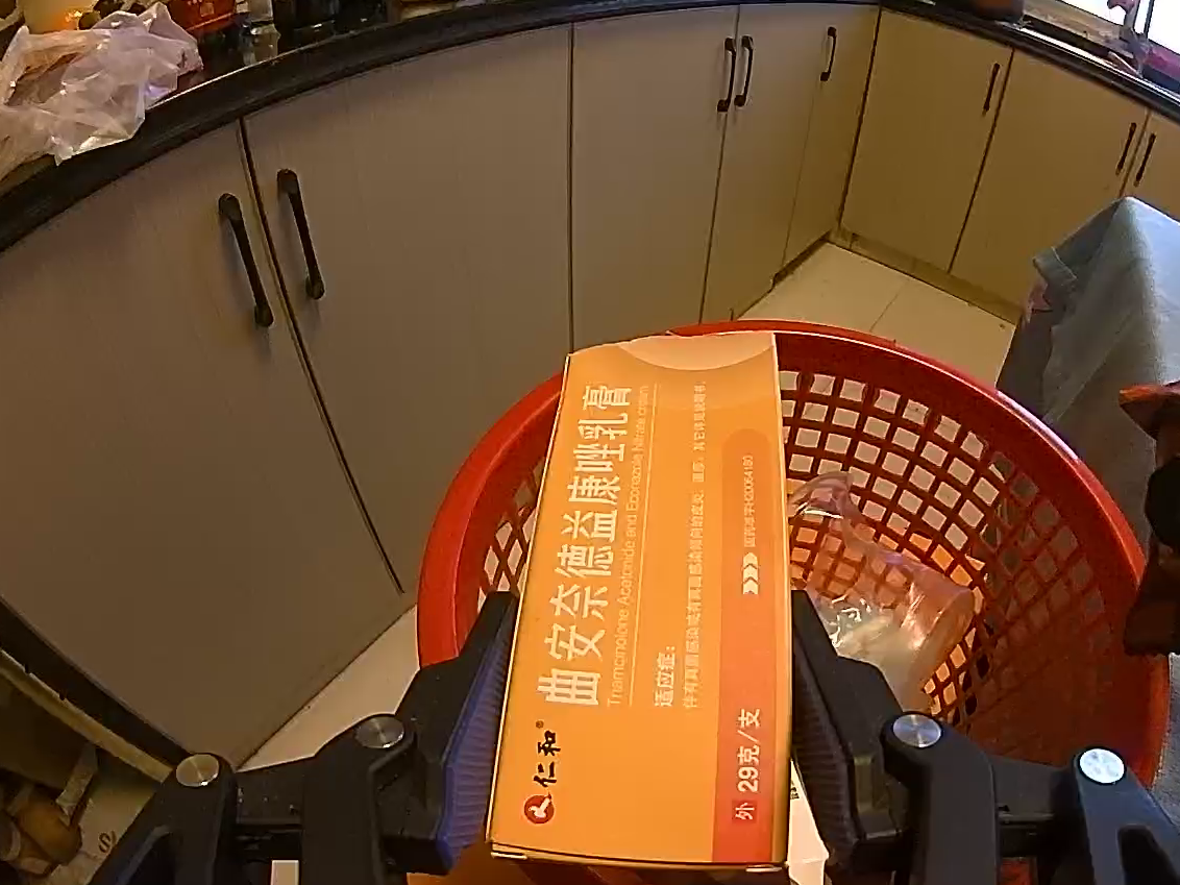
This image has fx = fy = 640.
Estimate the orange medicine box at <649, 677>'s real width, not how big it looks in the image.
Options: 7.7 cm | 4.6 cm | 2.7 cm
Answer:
4.6 cm
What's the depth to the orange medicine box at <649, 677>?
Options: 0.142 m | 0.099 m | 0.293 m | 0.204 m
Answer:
0.099 m
